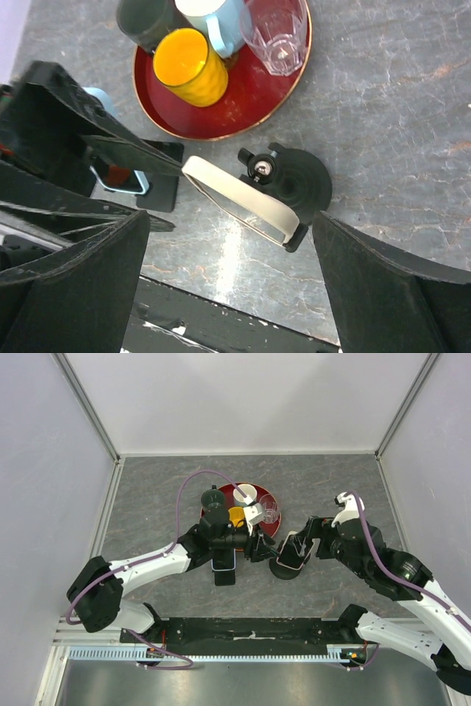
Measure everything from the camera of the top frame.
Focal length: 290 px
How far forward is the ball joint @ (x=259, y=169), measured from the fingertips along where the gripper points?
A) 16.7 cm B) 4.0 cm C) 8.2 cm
C

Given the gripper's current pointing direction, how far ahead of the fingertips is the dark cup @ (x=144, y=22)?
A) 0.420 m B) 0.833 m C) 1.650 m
A

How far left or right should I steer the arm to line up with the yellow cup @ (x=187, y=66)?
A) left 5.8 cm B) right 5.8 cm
A

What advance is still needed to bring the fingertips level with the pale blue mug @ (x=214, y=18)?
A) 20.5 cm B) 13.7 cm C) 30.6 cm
C

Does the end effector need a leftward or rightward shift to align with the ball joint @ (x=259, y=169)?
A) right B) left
A

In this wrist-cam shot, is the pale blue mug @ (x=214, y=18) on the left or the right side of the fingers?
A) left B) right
A

